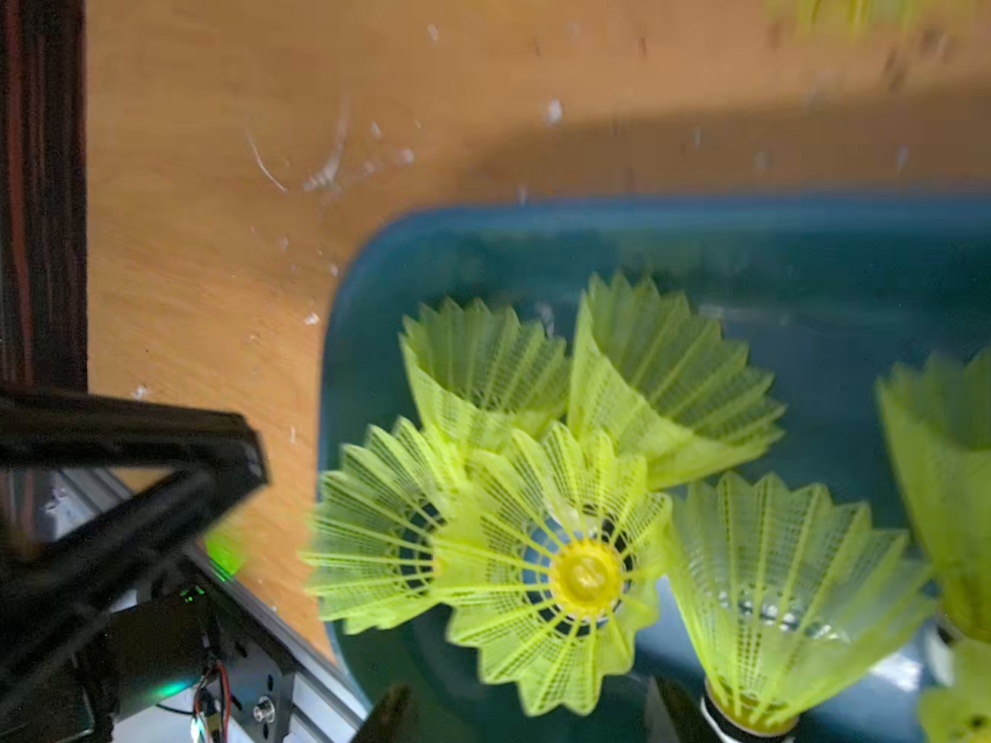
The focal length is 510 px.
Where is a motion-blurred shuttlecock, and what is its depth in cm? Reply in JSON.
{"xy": [558, 546], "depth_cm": 14.8}
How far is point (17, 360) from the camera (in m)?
0.492
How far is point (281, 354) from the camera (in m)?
0.301
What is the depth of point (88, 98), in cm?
41.4
